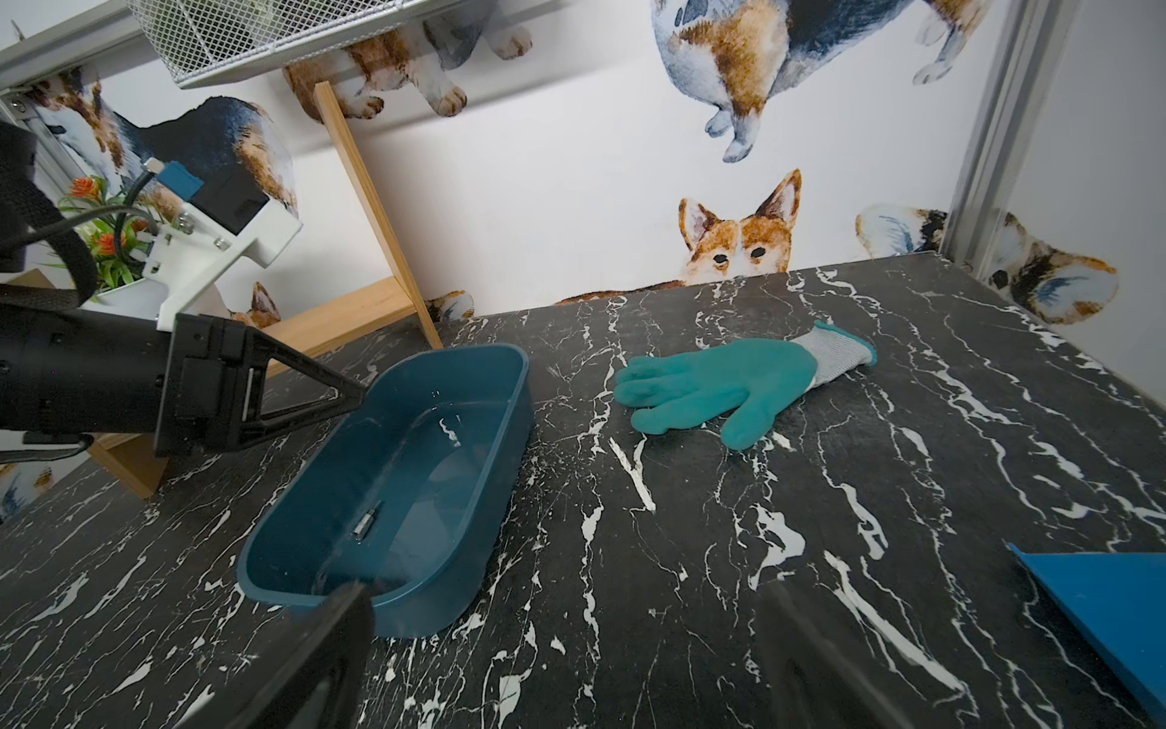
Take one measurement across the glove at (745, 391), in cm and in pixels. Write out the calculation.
Actual span: about 18.8 cm
Opposite edges: (633, 414), (842, 373)
Apparent span = sqrt((842 - 633)^2 + (414 - 373)^2) = 213 px
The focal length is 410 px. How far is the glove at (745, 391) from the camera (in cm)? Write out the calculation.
Depth = focal length * actual span / apparent span = 410 * 18.8 / 213 = 36.2 cm
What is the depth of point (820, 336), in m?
0.399
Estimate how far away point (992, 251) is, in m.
0.470
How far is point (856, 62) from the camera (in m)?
0.436
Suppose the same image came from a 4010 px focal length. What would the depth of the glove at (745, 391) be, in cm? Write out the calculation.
Depth = focal length * actual span / apparent span = 4010 * 18.8 / 213 = 353.9 cm
